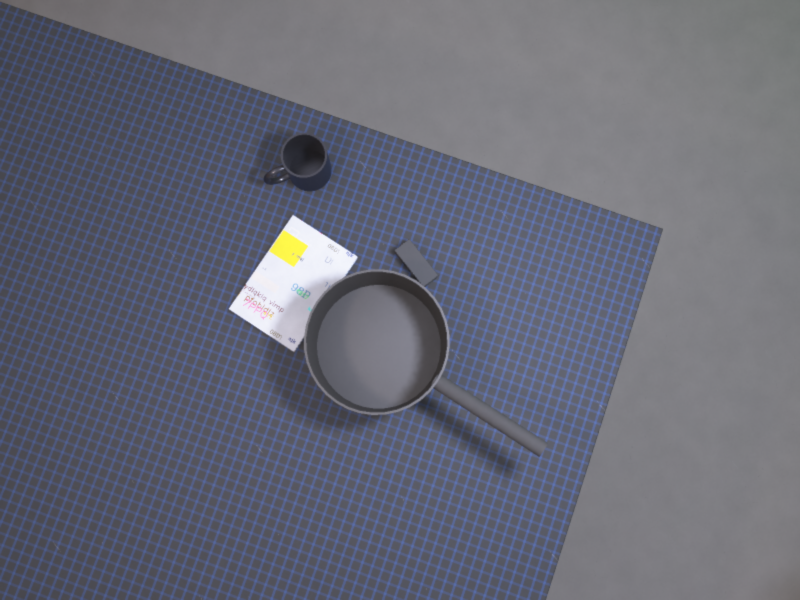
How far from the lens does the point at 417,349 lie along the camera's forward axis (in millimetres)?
1122

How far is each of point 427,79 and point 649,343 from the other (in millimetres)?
890

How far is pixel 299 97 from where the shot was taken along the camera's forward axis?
6.358 feet

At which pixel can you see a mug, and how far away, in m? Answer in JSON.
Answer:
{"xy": [303, 162], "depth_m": 1.158}

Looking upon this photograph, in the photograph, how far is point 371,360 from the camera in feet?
3.675

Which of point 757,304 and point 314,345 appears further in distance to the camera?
point 757,304

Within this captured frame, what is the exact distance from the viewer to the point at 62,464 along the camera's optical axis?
1.104 meters

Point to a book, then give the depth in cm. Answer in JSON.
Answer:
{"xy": [291, 282], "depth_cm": 112.9}

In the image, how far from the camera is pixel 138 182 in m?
1.157

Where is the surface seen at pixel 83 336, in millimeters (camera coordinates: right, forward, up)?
(-483, 1127, -56)

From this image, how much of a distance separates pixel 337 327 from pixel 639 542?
3.623ft

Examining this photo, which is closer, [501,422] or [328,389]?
[501,422]

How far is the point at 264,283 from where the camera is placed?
1128 mm

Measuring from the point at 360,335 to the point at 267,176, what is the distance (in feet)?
0.903

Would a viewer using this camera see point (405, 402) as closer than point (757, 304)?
Yes

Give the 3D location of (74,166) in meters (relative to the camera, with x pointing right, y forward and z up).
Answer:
(-0.511, 1.160, 0.210)

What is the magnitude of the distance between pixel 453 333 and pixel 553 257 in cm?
19.6

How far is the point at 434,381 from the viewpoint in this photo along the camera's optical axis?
39.66 inches

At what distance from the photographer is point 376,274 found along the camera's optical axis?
1046 mm
